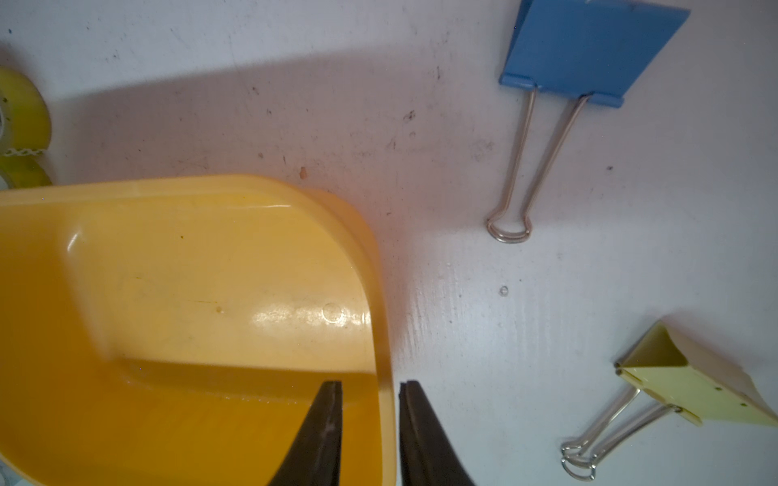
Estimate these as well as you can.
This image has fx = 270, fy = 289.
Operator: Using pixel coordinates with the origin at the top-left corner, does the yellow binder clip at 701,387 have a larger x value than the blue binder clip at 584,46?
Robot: yes
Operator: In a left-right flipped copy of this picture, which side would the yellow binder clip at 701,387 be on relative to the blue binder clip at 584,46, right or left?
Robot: left
